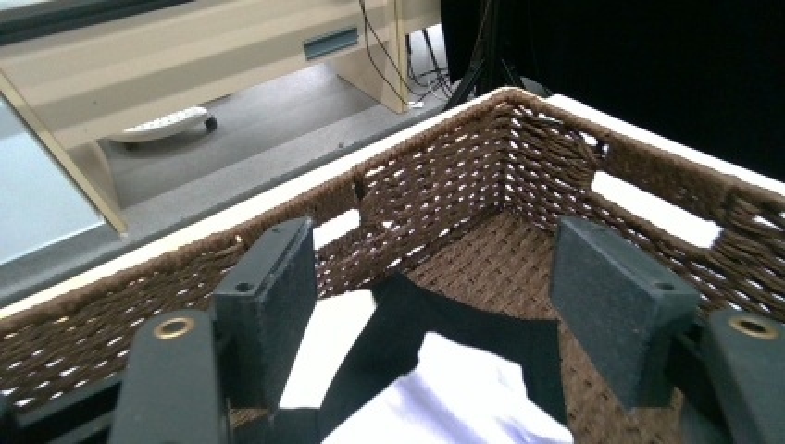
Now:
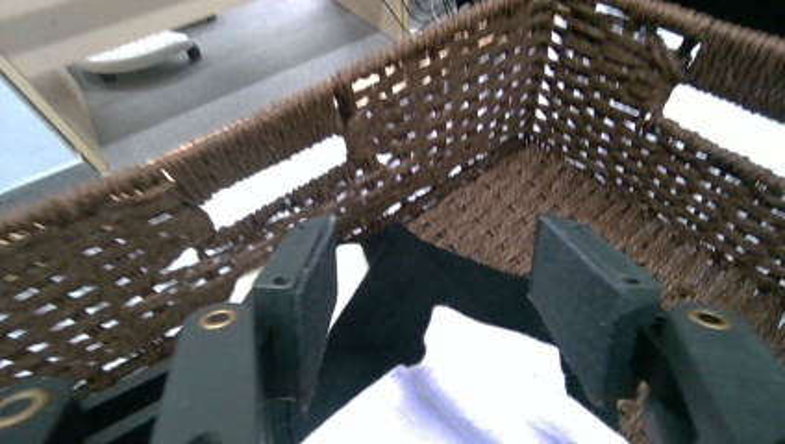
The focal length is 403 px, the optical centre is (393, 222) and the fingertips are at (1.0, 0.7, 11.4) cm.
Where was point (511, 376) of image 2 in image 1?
[483, 383]
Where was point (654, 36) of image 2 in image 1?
[578, 137]
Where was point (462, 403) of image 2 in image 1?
[449, 404]
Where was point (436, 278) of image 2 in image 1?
[428, 313]
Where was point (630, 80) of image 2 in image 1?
[567, 166]
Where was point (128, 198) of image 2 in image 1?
[212, 254]
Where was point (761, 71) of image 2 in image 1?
[644, 164]
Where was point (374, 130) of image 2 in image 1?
[381, 204]
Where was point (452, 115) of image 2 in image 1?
[439, 191]
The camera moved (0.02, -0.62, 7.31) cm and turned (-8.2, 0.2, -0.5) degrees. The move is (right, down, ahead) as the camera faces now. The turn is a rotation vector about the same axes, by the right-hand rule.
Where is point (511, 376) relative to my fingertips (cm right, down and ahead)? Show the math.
Same point in image 1: (483, 383)
Lens distortion: small
Corrected for the turn = (483, 383) rotated by (8.2, -0.2, 0.5) degrees = (476, 320)
Parallax in y = 320 - 376 = -56 px
Pixels from centre = 320 - 222 = 98 px
Depth = (focal length * move down - pixels from centre * move ahead) / parallax = (403 * (-0.62) - 98 * 7.31) / (-56) = (-249.86 - 716.38) / (-56) = -966.24 / (-56) = 17.3 cm
Right of the camera = (x - centre x) * depth / focal length = (511 - 393) * 17.3 / 403 = 5.1 cm
Down from the camera = (y - centre y) * depth / focal length = (376 - 222) * 17.3 / 403 = 6.6 cm
From the fingertips = (right, down, depth) - fingertips = (5.1, 6.6, 17.3) - (1.0, 0.7, 11.4) = (4.1, 5.9, 5.9) cm
If I closed now, would that point be between the fingertips? no
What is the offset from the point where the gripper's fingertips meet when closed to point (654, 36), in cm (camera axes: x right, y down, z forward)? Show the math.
Same point in image 1: (578, 137)
Lens distortion: small
Corrected for the turn = (578, 137) rotated by (8.2, -0.2, 0.5) degrees = (585, 76)
Parallax in x = 585 - 654 = -69 px
Pixels from centre = 585 - 393 = 192 px
Depth = (focal length * move right - pixels from centre * move ahead) / parallax = (403 * 0.02 - 192 * 7.31) / (-69) = (8.06 - 1403.52) / (-69) = -1395.46 / (-69) = 20.2 cm
Right of the camera ≈ 13.3 cm
Down from the camera ≈ -9.4 cm
From the fingertips = (right, down, depth) - fingertips = (13.3, -9.4, 20.2) - (1.0, 0.7, 11.4) = (12.3, -10.1, 8.8) cm
If I closed now, would that point be between the fingertips? no
